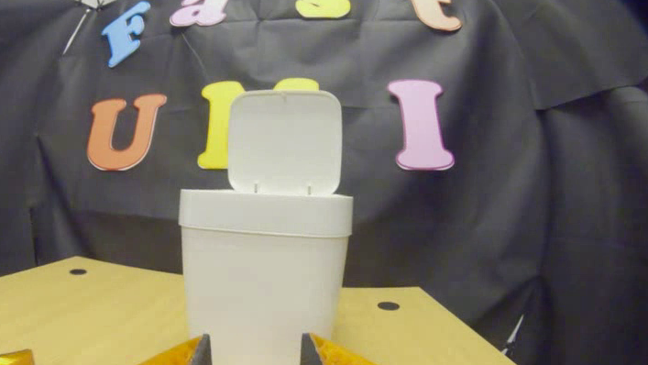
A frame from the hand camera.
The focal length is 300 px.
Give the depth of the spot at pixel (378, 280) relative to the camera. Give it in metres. 0.770 m
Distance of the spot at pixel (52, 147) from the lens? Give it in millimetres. 740 mm
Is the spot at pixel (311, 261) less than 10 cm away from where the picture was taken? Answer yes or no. No
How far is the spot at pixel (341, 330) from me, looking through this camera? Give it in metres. 0.502 m
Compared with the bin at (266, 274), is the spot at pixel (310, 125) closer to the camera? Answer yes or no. No
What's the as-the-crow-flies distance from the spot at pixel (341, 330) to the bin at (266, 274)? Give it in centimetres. 31.8 cm
